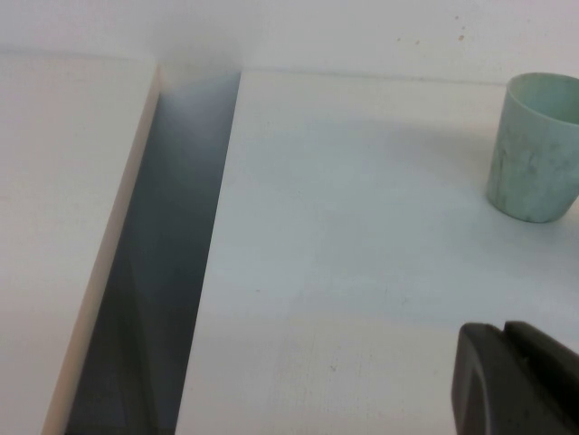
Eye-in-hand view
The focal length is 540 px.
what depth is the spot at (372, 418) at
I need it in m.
0.278
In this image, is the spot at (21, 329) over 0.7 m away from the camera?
no
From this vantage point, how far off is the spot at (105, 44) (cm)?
58.5
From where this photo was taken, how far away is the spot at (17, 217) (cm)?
38.3
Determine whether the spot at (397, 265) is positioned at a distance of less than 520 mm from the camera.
yes
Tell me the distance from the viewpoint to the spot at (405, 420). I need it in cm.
27.8
